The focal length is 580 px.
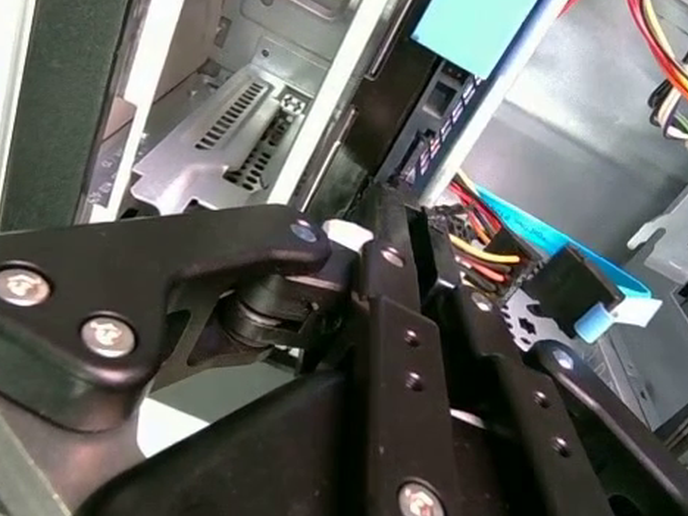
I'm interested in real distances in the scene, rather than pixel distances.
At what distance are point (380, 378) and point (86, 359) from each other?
0.038m

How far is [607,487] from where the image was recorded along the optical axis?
100 millimetres

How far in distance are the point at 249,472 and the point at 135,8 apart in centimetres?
10.3

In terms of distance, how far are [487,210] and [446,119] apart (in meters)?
0.054

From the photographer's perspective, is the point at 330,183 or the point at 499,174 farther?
the point at 499,174

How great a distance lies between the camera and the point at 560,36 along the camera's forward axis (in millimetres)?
280

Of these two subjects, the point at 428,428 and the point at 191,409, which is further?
the point at 191,409

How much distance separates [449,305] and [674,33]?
22.9cm

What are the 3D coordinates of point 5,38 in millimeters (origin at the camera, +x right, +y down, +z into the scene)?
(-178, -115, 310)

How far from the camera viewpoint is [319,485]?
70 millimetres

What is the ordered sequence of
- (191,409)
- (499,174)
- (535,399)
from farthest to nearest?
(499,174) → (191,409) → (535,399)

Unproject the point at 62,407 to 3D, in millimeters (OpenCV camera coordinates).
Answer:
(-33, 18, 68)

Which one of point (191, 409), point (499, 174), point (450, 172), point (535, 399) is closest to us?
point (535, 399)

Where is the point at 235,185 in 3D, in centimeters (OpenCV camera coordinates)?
(-3.6, -2.4, 19.8)

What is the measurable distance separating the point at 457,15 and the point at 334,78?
0.033 m

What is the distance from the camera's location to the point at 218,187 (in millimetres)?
191

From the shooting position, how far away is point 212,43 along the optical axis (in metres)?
0.274

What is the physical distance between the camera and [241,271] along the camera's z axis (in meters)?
0.099

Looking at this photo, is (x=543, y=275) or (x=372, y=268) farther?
(x=543, y=275)

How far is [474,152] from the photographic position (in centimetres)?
31.0

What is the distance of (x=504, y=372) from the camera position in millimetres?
98

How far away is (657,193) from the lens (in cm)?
31.1
